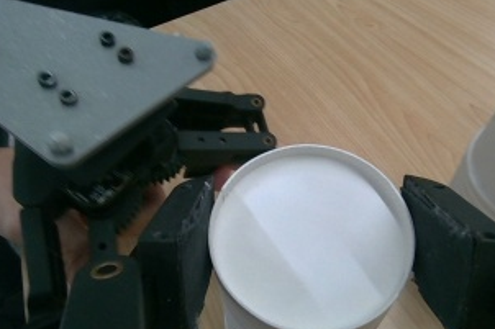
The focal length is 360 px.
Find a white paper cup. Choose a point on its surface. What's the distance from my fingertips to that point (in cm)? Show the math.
Where the fingertips would meet: pixel (304, 202), depth ≈ 11.2 cm
White paper cup: pixel (312, 234), depth ≈ 9.0 cm
Forward = object depth - fingertip depth = 9.0 - 11.2 = -2.2 cm
Right of the fingertips ≈ 0.0 cm
Down from the fingertips ≈ 0.7 cm
Straight-line distance = √(forward² + right² + down²) = √((-2.2)² + 0.0² + 0.7²) = 2.3 cm
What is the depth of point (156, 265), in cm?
7.0
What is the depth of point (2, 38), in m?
0.099
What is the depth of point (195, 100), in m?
0.186
